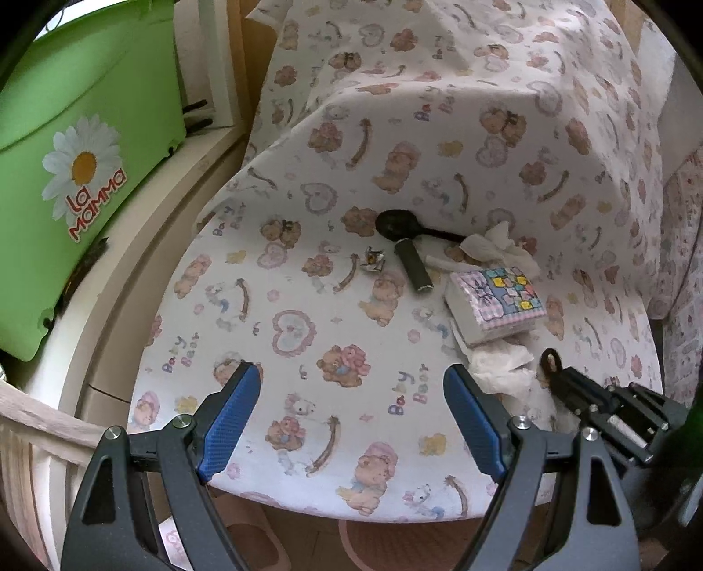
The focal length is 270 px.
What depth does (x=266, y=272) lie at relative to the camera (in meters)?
0.22

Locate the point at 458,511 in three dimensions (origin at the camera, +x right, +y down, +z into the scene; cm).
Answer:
(7.0, 14.1, 12.0)

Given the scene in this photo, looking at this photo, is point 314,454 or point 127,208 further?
point 127,208

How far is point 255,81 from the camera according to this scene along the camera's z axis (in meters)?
0.39

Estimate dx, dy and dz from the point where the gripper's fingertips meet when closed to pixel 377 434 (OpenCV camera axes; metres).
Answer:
(0.018, 0.054, 0.022)

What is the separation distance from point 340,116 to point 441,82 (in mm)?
80

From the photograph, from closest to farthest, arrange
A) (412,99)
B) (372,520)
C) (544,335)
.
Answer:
(372,520) → (412,99) → (544,335)

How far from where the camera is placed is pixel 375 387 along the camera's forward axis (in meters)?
0.17

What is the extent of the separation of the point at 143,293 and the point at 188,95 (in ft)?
1.12

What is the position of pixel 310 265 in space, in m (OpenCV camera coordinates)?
(-0.032, -0.022, 0.221)

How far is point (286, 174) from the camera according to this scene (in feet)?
0.65

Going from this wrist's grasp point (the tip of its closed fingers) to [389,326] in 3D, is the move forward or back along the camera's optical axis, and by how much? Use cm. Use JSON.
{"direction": "forward", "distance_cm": 6.3}

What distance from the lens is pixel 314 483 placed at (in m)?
0.13

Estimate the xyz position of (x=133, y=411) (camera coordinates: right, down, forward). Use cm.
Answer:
(-16.6, 9.1, 14.2)

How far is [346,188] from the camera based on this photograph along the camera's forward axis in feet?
0.69

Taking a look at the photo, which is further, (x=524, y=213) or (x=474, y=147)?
(x=524, y=213)

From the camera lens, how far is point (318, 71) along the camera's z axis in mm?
243

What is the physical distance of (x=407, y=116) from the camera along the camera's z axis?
0.511 ft

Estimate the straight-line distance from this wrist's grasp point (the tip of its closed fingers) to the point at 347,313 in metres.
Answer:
0.07

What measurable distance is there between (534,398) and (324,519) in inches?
6.85

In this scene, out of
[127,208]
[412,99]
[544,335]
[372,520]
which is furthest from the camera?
[127,208]

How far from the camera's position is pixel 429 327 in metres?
0.20

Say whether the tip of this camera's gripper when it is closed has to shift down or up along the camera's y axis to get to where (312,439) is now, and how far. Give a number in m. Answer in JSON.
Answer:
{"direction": "down", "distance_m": 0.056}

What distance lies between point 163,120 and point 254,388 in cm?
37.5

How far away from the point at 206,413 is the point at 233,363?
0.10 m

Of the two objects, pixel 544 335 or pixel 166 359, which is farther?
pixel 544 335

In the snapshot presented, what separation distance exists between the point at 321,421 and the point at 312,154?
0.612ft
